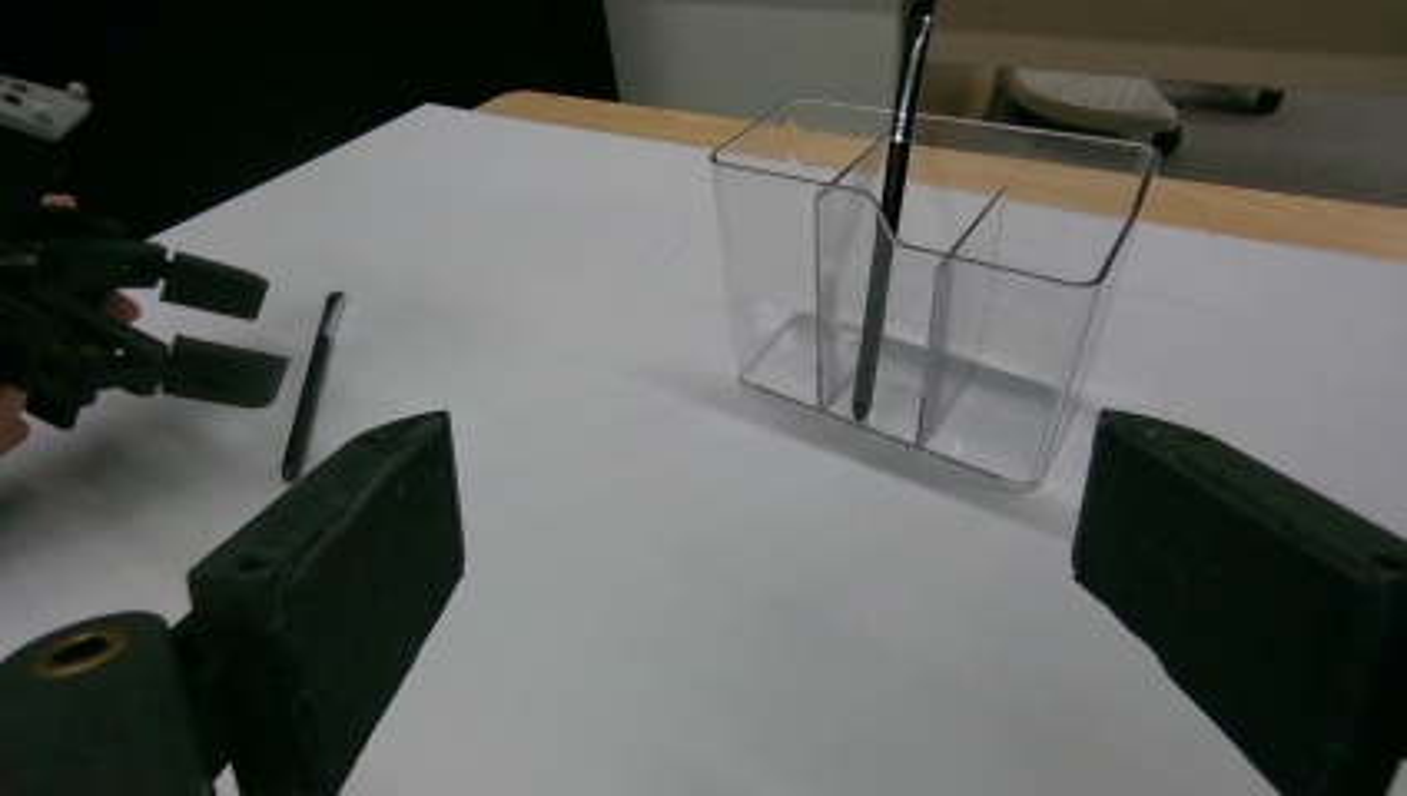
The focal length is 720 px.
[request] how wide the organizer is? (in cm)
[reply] 12.7 cm
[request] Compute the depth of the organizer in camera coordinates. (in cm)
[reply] 24.6 cm
